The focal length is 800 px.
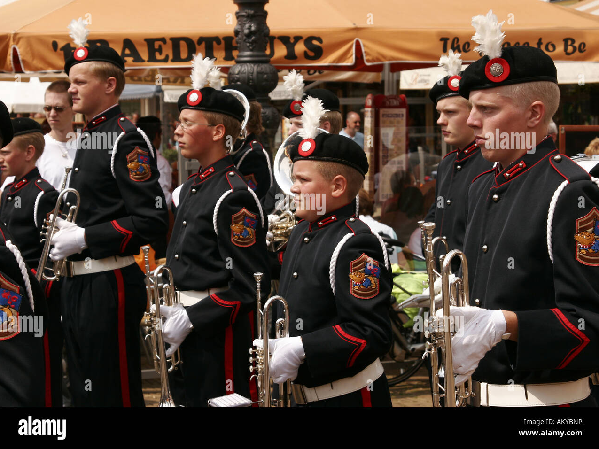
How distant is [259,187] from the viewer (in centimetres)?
630

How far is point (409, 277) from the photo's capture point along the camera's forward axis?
287 inches

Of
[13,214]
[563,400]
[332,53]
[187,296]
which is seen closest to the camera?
[563,400]

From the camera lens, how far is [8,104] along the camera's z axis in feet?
45.6

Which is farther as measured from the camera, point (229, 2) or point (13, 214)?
point (229, 2)

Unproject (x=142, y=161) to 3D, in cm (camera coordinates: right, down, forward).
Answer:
(-93, -37, 469)

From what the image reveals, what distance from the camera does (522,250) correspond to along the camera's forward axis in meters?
2.61

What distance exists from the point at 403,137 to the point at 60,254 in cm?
511

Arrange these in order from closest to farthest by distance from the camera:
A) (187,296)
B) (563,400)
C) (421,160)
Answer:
(563,400)
(187,296)
(421,160)

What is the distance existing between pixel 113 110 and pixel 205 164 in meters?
0.86

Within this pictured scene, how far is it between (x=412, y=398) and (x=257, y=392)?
2428 mm

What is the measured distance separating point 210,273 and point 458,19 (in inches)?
168

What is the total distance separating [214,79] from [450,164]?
1.66 m

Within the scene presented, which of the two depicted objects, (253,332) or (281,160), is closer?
(253,332)

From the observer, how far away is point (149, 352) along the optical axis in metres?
7.09

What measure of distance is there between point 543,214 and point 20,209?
382 centimetres

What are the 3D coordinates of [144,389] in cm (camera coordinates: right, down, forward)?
(-136, 144, 695)

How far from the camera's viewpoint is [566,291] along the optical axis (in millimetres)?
2486

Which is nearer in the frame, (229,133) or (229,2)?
(229,133)

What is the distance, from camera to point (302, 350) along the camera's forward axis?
311cm

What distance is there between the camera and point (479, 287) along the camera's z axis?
2.79 metres

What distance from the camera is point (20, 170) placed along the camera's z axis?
556 cm

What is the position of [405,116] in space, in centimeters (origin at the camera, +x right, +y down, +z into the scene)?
(120, -122, 900)
